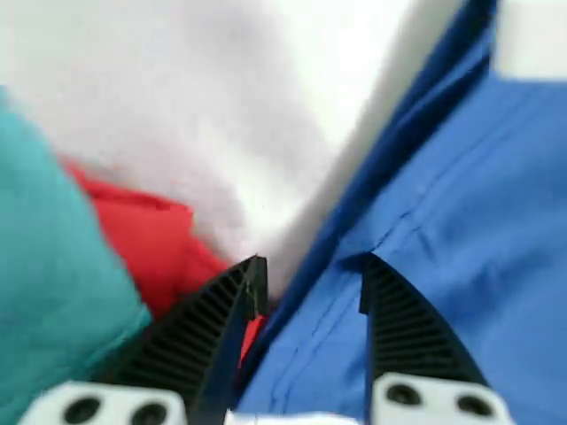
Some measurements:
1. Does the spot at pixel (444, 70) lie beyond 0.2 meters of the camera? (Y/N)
N
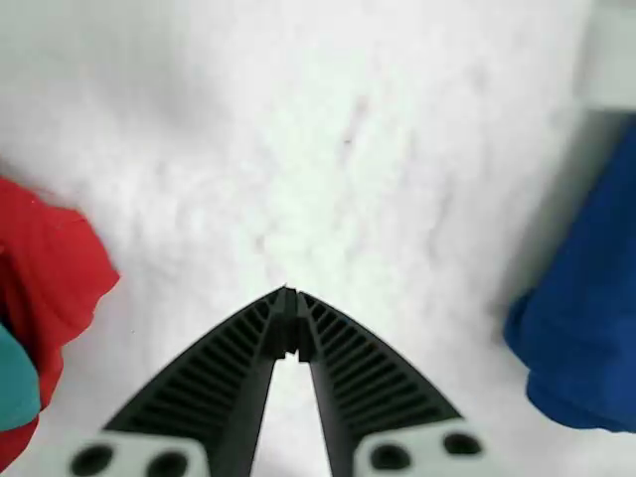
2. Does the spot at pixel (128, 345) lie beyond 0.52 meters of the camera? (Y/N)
N
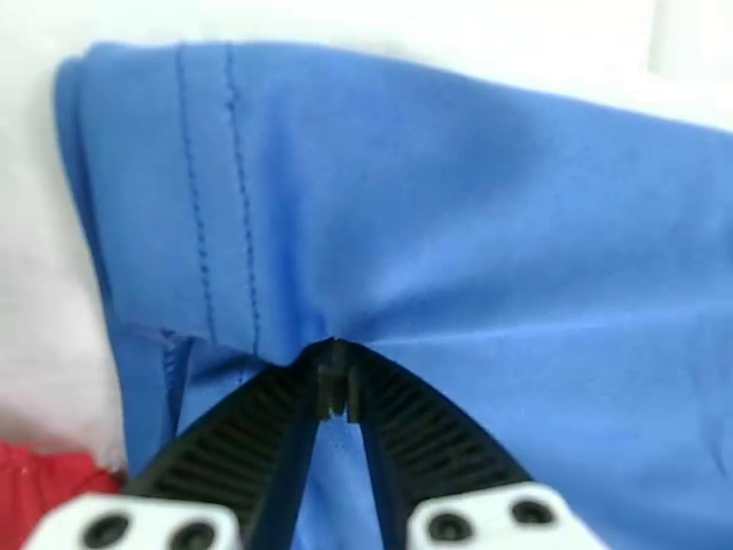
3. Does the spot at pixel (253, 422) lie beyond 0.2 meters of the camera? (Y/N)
N
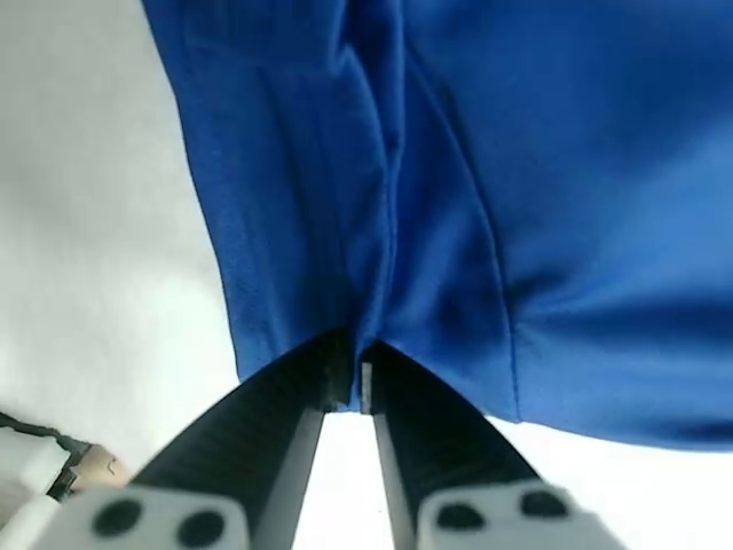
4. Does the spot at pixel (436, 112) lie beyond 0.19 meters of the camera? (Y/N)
N
